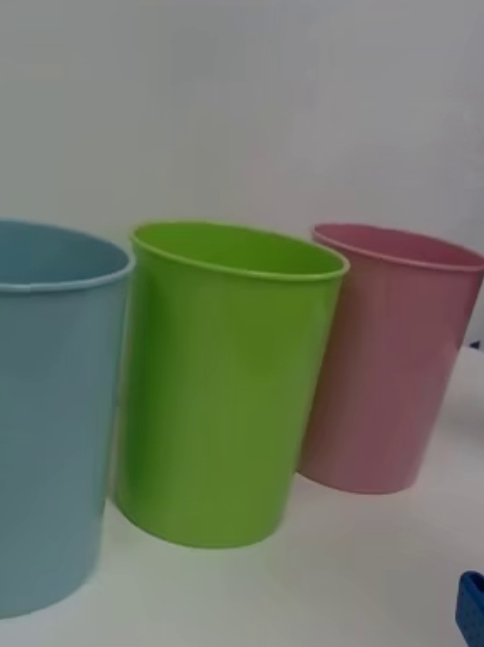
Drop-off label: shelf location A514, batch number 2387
1. please estimate depth for point (31, 610)
Measure in cm.
39.0 cm.
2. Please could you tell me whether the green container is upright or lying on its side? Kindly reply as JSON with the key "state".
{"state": "upright"}
3. What is the distance between the camera and the bins near (214, 441)? Measure in cm.
45.5 cm.
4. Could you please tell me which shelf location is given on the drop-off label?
The shelf location on the label is A514.
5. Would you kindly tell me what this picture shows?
Three plain bins, one light blue, one green and one pink, stand in a row on a white surface in front of a pale wall, with part of a dark blue object at the lower right edge.
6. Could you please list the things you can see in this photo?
Three coloured bins, a small blue object
